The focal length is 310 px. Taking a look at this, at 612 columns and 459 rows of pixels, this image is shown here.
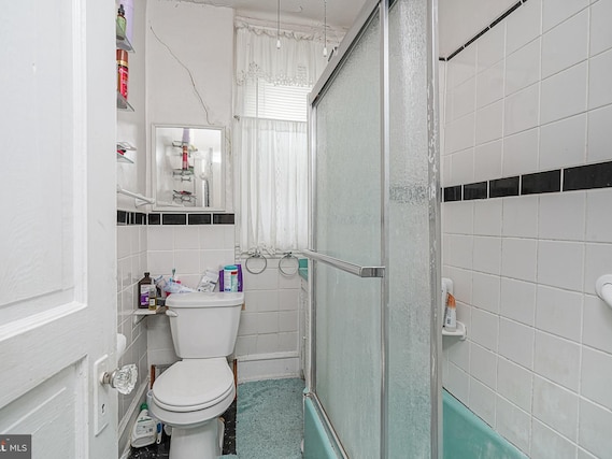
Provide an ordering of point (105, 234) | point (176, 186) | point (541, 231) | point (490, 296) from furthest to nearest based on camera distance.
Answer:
point (176, 186), point (490, 296), point (541, 231), point (105, 234)

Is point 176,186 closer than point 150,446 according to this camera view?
No

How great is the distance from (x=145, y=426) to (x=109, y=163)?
1.59 metres

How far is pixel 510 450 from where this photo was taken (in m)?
1.08

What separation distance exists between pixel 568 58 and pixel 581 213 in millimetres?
461

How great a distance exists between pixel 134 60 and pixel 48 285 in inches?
69.5

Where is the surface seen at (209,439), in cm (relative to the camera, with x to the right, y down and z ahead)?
(-45, 96, 141)

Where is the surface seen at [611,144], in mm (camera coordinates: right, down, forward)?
(795, -221, 816)

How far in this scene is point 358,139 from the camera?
0.95 meters

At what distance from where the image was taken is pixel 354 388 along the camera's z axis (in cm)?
99

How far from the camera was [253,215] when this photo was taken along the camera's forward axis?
223cm

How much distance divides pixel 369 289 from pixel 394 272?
5.7 inches

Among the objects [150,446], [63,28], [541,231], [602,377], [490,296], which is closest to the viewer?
[63,28]

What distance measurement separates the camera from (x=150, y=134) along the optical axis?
1.98 m

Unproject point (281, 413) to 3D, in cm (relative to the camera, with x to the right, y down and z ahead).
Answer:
(-15, 112, 188)

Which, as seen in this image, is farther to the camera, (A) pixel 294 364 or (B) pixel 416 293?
(A) pixel 294 364

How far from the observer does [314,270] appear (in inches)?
57.4

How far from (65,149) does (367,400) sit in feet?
3.04

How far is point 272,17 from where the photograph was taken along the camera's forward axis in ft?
7.26

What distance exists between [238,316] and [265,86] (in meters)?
1.63

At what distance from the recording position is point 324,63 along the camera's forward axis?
2.34 metres

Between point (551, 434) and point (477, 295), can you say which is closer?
point (551, 434)

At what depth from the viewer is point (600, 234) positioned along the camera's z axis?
0.84m
